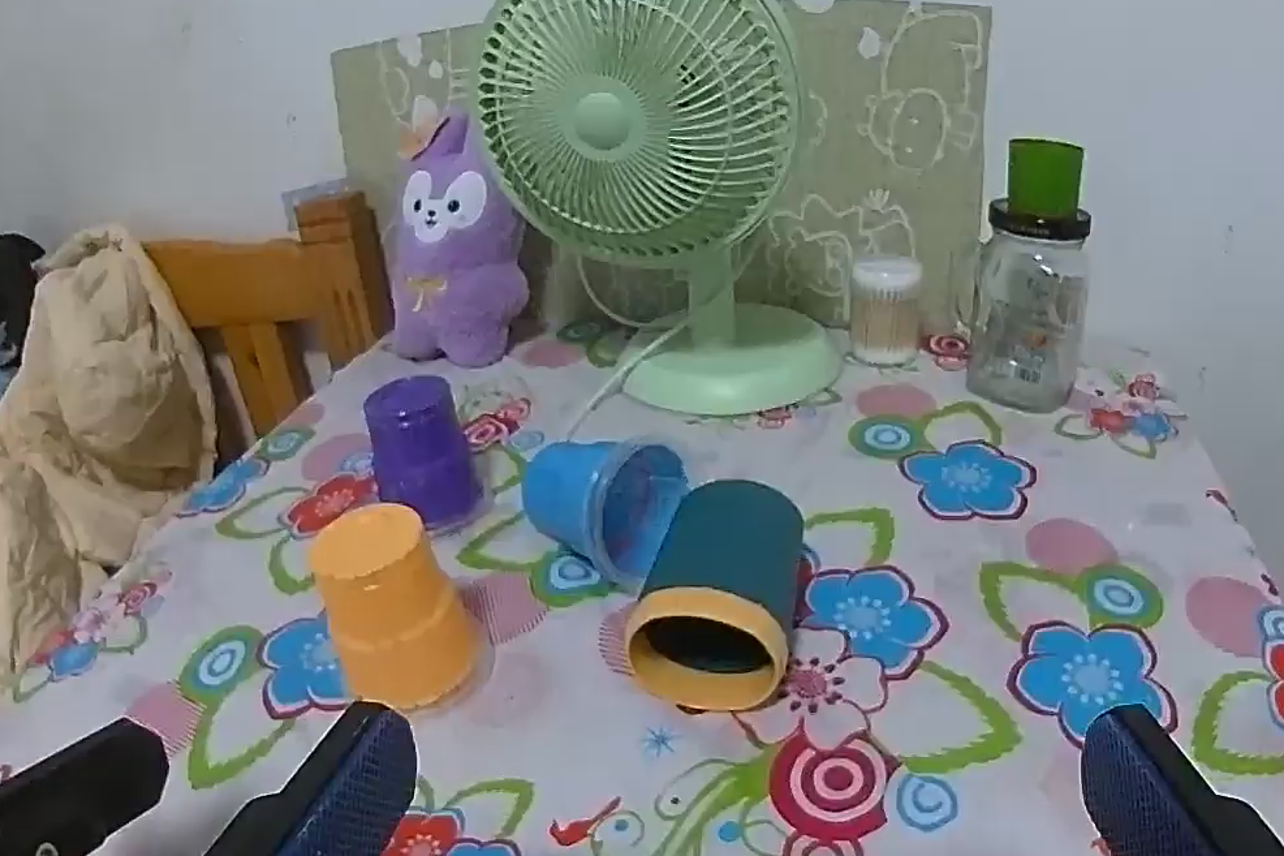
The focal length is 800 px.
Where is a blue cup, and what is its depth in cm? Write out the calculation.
Location: (598, 498)
Endpoints: (572, 550), (624, 442)
Span in pixels = √((624 - 572)² + (550 - 442)²) = 120 px
Actual span ≈ 5.9 cm
Distance from the camera = focal length × actual span / span in pixels = 800 × 5.9 / 120 = 39.3 cm
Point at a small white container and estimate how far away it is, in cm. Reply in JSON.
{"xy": [880, 285], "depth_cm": 59.2}
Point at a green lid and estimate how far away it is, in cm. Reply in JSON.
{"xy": [1039, 168], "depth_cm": 47.7}
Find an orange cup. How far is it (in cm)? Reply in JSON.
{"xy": [410, 645], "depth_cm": 31.5}
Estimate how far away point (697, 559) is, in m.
0.336
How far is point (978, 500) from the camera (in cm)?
46.1
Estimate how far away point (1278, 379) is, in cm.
63.9
